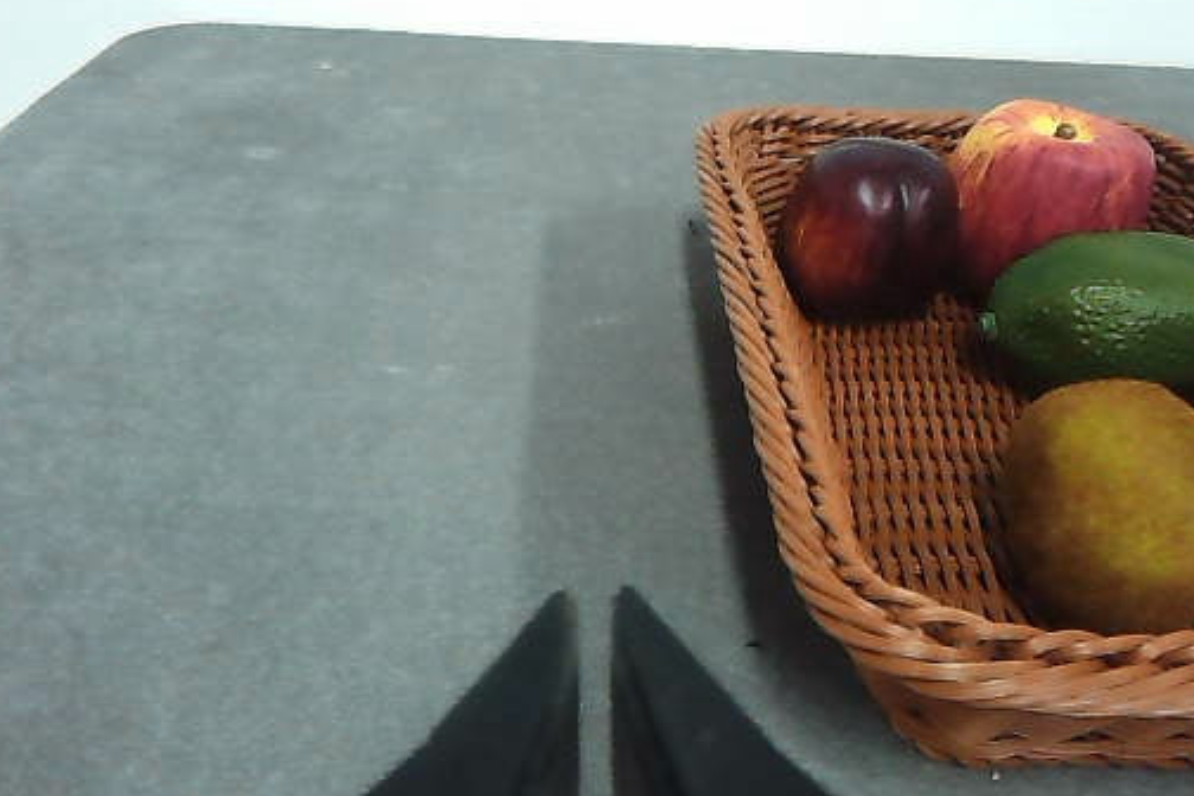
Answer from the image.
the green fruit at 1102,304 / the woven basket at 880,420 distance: 74 mm
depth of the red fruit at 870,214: 365 mm
